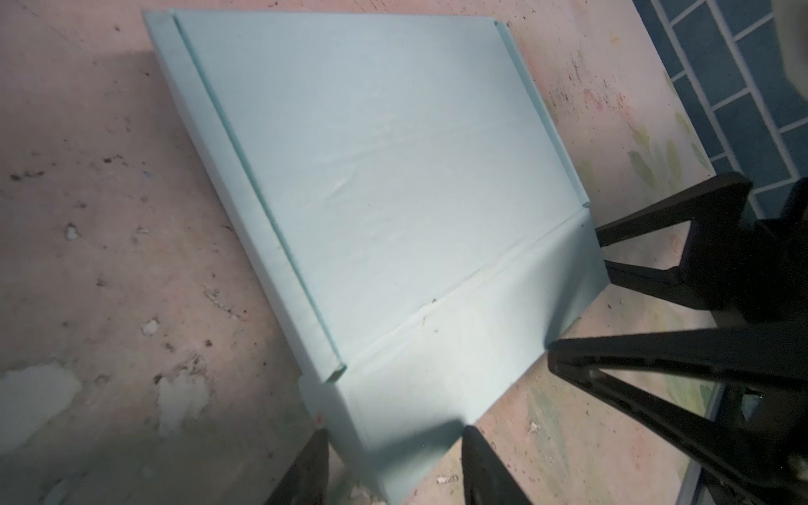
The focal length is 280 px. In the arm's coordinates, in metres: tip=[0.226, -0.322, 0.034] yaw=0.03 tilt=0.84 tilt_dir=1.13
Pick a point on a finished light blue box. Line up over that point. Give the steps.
Finished light blue box: pixel (374, 134)
Spot straight below the gripper: (390, 440)
Error right in the picture ≈ -0.013 m
Error up in the picture ≈ 0.094 m
Picture right, in the arm's axes = (cos(yaw), sin(yaw)) = (cos(0.03), sin(0.03)) = (1.000, 0.030)
Picture up, in the arm's axes = (-sin(yaw), cos(yaw)) = (-0.030, 1.000)
Move = error right × picture right + error up × picture up = -0.013 × (1.000, 0.030) + 0.094 × (-0.030, 1.000) = (-0.016, 0.094) m
Goal = tip + move = (0.226, -0.322) + (-0.016, 0.094) = (0.210, -0.228) m
Distance to move = √((-0.016)² + 0.094²) = 0.095 m
Lined up already (within 0.02 m)? 0.095 ≥ 0.02, so no
